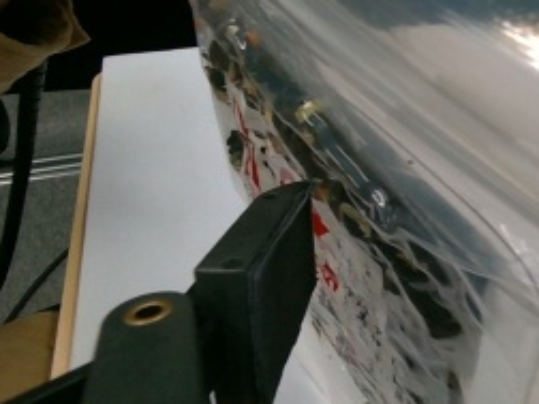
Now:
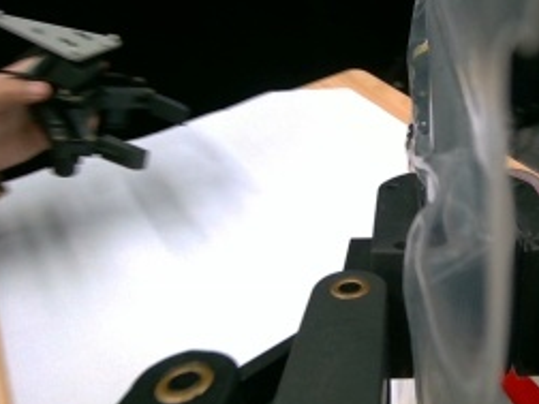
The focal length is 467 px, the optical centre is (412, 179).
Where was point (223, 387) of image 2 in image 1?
on the gripper
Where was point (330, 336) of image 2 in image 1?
on the gripper
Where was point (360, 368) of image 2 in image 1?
on the gripper
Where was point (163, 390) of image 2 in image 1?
on the gripper
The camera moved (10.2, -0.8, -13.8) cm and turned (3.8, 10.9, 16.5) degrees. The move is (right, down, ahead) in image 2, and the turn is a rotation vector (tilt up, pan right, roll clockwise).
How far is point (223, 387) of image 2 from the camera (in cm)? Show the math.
Match in image 1: it moves with the camera, so can't triangulate
Depth ≈ 5.6 cm
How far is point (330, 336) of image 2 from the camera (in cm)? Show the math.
Match in image 1: it moves with the camera, so can't triangulate
Depth ≈ 6.2 cm
